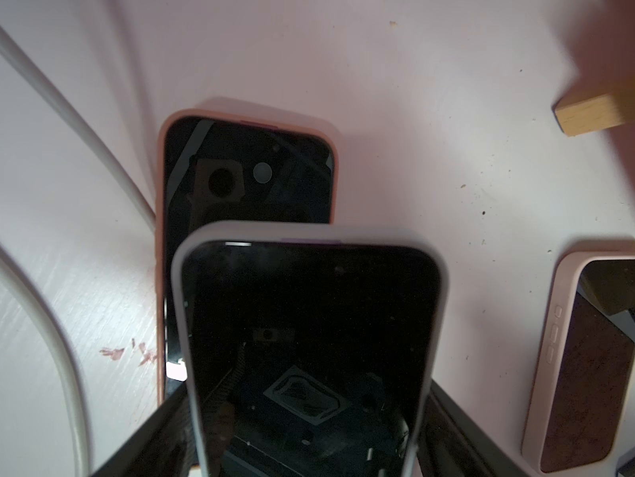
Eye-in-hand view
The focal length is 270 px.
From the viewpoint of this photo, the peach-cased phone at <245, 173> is 11.1 centimetres away.
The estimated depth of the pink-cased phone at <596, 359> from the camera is 19.5 centimetres.
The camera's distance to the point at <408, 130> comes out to 14.2 centimetres.
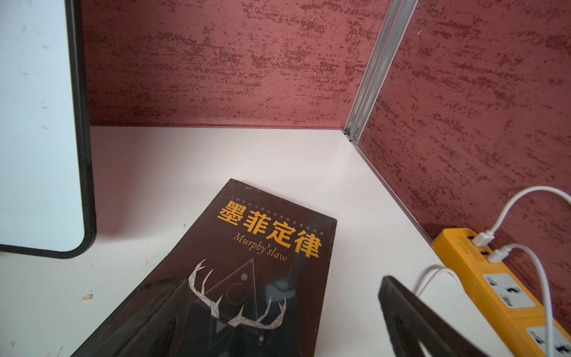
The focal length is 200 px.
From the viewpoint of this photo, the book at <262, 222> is 23.2 centimetres away.
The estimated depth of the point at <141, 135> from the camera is 36.4 centimetres.
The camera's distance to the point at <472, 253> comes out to 25.4 centimetres.
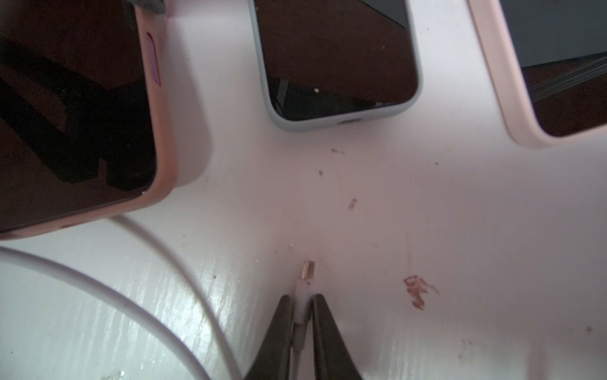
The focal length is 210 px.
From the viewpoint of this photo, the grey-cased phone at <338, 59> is 9.3 centimetres away.
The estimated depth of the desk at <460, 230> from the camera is 10.2 centimetres.
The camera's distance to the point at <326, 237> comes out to 9.8 centimetres.
